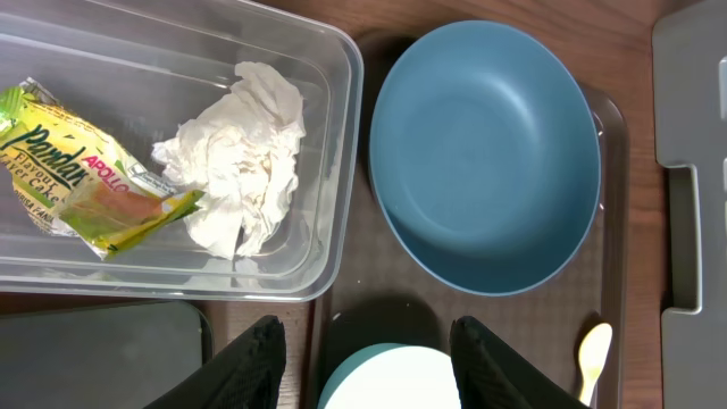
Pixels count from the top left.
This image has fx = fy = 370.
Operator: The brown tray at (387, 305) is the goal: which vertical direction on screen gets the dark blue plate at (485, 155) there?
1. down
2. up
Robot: 1.
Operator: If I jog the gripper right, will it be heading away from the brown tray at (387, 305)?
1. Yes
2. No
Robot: 2.
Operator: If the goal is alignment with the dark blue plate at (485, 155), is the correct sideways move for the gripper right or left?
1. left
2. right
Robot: 2.
